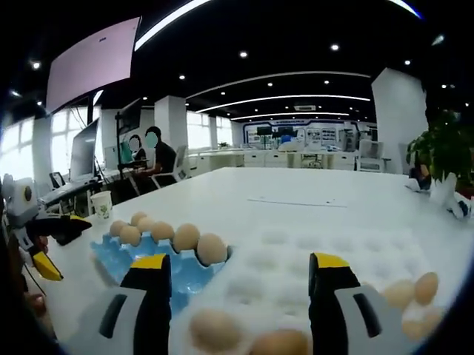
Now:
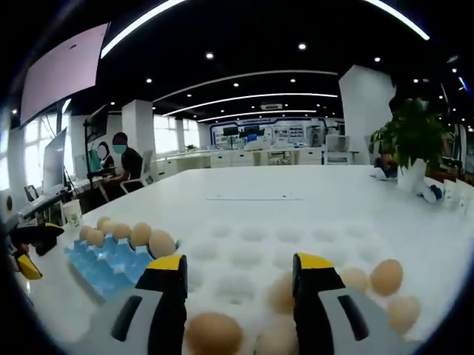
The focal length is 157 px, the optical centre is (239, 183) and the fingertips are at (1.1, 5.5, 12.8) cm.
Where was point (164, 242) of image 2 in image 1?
[213, 246]
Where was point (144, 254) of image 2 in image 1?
[191, 259]
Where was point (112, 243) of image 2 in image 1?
[150, 243]
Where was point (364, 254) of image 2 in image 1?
[407, 265]
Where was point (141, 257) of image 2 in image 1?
[187, 261]
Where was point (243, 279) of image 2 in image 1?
[302, 288]
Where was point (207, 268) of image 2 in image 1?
[264, 277]
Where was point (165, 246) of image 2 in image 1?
[216, 251]
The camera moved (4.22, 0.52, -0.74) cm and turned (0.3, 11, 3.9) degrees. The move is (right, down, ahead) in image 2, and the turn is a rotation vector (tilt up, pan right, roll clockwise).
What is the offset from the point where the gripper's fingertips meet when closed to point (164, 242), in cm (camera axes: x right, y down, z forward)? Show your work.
Match in image 1: (213, 246)
Lens distortion: too large to triangulate
Depth ≈ 18.4 cm
Right of the camera ≈ -10.2 cm
Down from the camera ≈ 8.0 cm
Offset = (right, down, depth) - fingertips = (-10.2, 8.0, 18.4) - (1.1, 5.5, 12.8) = (-11.3, 2.5, 5.6) cm
Would the fingertips close on that exact spot? no
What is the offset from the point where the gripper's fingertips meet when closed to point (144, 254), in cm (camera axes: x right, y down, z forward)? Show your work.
Match in image 1: (191, 259)
Lens distortion: too large to triangulate
Depth ≈ 16.8 cm
Right of the camera ≈ -12.9 cm
Down from the camera ≈ 9.7 cm
Offset = (right, down, depth) - fingertips = (-12.9, 9.7, 16.8) - (1.1, 5.5, 12.8) = (-14.0, 4.2, 4.0) cm
Would the fingertips close on that exact spot? no
